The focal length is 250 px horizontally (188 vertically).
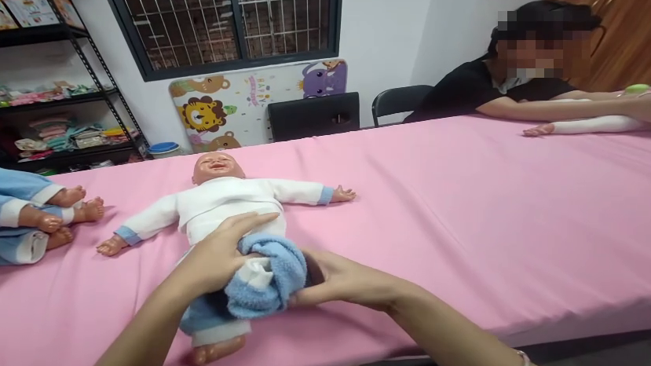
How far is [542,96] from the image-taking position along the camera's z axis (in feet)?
4.08

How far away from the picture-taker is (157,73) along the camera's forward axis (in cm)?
172.8

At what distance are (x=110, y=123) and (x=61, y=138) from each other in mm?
428

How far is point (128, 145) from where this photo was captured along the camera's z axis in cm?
172.7

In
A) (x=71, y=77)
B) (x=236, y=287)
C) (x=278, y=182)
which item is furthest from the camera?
(x=71, y=77)

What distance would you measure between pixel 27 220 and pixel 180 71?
79.33 inches

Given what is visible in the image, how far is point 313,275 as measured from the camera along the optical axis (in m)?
0.28

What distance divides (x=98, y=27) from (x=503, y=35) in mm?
2374

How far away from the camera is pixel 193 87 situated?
180.8cm

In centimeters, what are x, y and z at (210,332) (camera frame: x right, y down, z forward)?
(-11.2, 19.8, 22.2)

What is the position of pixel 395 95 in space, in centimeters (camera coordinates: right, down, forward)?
(35.2, -63.7, 156.0)

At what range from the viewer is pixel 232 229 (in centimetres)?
24.8

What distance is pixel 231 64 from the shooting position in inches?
74.55

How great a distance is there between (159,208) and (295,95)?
7.200 ft

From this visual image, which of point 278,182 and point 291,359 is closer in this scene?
point 291,359

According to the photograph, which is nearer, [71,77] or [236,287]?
[236,287]

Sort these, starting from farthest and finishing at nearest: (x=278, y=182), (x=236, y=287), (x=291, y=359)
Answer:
(x=278, y=182) > (x=291, y=359) > (x=236, y=287)

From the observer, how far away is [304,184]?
19.82 inches

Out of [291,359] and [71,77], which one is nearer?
[291,359]

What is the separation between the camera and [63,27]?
3.881 feet

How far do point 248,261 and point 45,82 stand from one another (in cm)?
265.1

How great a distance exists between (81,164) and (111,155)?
13.80 inches

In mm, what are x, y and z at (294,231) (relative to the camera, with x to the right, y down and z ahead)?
(-55, 112, 435)
